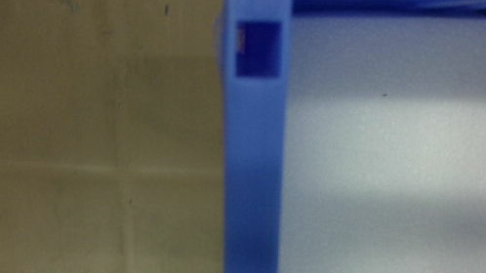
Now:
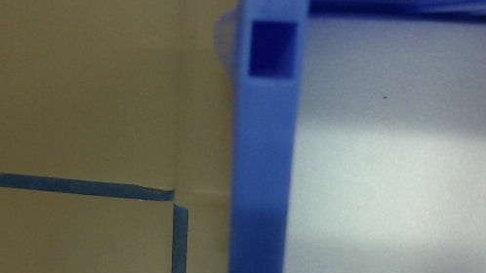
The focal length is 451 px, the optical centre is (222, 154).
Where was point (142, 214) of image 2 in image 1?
out of view
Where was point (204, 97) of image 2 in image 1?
out of view
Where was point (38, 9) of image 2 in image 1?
out of view
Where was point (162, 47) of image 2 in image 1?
out of view
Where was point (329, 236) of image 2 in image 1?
out of view
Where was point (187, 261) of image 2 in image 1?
out of view
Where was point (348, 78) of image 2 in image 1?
out of view
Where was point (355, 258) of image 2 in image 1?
out of view
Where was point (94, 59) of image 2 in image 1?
out of view
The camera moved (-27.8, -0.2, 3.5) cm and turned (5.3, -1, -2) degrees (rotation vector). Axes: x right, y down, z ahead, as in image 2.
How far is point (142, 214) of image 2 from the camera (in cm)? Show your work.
In image 1: out of view, so can't triangulate
Depth by eye ≈ 30.2 cm
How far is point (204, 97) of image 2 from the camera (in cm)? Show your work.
In image 1: out of view, so can't triangulate
Depth by eye ≈ 27.9 cm
